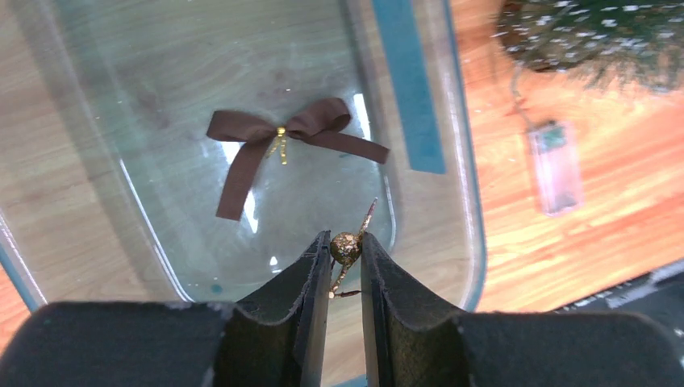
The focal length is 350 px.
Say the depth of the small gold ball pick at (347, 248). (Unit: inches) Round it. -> The camera is separated from the small gold ball pick at (347, 248) by 5 inches.
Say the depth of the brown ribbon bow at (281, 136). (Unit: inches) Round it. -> The camera is separated from the brown ribbon bow at (281, 136) by 10 inches.
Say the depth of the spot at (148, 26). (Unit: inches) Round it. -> The camera is separated from the spot at (148, 26) by 9 inches.
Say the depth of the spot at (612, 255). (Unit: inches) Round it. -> The camera is separated from the spot at (612, 255) by 13 inches.
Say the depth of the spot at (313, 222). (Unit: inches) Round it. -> The camera is separated from the spot at (313, 222) by 11 inches.
